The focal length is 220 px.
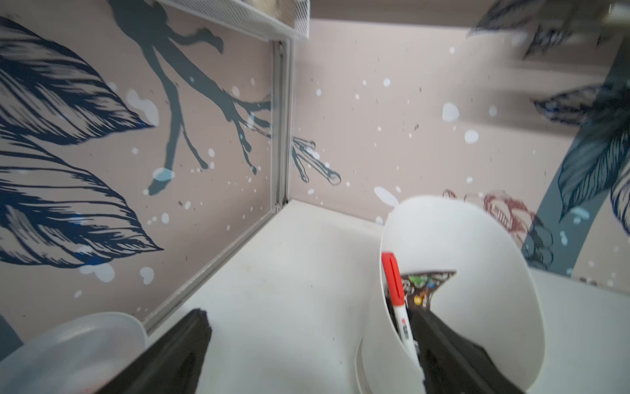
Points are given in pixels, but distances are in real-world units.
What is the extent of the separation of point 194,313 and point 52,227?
23.9cm

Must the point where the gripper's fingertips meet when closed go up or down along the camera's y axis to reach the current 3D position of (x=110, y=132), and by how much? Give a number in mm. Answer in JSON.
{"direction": "up", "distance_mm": 112}

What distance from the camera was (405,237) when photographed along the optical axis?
0.208 metres

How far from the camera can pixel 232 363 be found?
23.6 cm

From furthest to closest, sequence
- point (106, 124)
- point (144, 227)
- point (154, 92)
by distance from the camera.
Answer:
point (144, 227), point (154, 92), point (106, 124)

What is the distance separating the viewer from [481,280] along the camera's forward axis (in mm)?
201

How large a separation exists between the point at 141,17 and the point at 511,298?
1.435 feet

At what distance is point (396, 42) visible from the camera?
16.68 inches

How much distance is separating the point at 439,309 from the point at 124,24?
43.4 cm

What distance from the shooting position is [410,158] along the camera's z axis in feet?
1.582

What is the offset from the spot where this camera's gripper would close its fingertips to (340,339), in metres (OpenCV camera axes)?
(0.035, 0.116, 0.171)

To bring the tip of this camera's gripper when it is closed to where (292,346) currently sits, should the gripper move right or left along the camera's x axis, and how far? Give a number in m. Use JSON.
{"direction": "left", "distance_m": 0.022}

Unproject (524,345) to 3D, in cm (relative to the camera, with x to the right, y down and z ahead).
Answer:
(15.6, 10.5, 16.2)

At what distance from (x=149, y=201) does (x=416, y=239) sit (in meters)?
0.329

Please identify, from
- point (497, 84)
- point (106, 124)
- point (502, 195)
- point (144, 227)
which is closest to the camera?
point (106, 124)

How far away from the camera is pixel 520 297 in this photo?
17.2 centimetres

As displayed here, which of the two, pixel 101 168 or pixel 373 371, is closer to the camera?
pixel 373 371

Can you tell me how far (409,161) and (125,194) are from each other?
0.495 metres

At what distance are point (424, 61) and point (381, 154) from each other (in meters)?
0.182

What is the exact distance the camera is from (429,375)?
3.26 inches

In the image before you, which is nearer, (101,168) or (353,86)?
(101,168)

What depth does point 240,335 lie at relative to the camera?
10.28 inches

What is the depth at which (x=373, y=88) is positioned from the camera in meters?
0.463

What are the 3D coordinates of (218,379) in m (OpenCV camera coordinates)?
(-0.094, 0.176, 0.223)

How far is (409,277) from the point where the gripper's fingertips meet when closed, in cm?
15.9

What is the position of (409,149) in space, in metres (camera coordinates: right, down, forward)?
(0.213, -0.087, 0.478)

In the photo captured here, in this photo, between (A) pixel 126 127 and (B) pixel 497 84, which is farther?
(B) pixel 497 84
